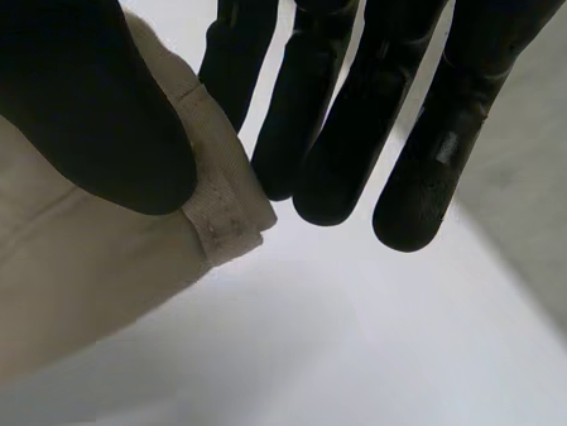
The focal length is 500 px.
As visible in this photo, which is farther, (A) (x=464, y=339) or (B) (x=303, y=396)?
(A) (x=464, y=339)

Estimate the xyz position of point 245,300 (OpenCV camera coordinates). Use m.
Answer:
(-0.028, 0.065, 0.366)

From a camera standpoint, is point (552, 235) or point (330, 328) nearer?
point (330, 328)

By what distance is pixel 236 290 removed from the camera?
36.7 cm

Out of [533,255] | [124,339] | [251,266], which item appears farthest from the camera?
[533,255]

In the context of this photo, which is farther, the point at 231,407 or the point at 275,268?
the point at 275,268

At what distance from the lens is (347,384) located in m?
0.377

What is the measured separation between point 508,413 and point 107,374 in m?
0.387

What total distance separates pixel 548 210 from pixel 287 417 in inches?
18.27

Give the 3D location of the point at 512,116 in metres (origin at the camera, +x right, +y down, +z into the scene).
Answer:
(0.284, -0.119, 0.641)

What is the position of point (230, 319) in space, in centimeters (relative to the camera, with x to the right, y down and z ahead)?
(-3.8, 7.5, 34.9)

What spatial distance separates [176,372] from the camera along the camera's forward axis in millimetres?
303

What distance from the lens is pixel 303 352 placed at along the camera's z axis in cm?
37.0

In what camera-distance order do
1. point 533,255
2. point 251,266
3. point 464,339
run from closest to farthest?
point 251,266 < point 464,339 < point 533,255

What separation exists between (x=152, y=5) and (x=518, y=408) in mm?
576

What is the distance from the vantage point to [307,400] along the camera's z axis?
0.347 m

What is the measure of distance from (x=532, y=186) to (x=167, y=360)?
52.4cm

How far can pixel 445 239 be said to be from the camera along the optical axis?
617 mm

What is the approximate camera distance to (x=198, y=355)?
0.319m

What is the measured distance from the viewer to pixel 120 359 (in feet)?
0.943

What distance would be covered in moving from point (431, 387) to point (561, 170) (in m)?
0.340

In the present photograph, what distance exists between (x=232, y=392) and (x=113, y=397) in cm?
7.9

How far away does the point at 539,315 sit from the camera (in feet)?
2.113
